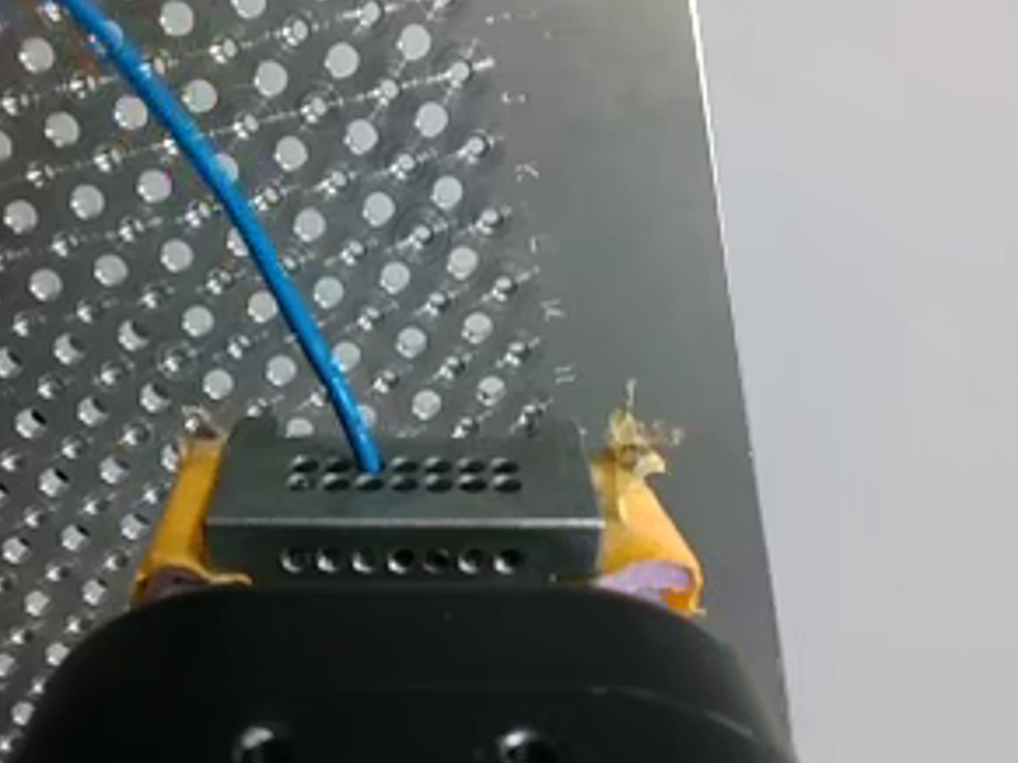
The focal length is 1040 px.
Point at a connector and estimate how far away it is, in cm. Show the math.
Position in the image: (397, 530)
Endpoints: (215, 499), (600, 504)
Size in pixels = sqrt((600 - 215)**2 + (504 - 499)**2) = 385 px
Real size ~ 4.3 cm
Depth = focal length * real size / size in pixels = 1040 * 4.3 / 385 = 11.6 cm
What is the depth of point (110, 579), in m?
0.343
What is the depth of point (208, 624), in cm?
8.4
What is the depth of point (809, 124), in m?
0.302
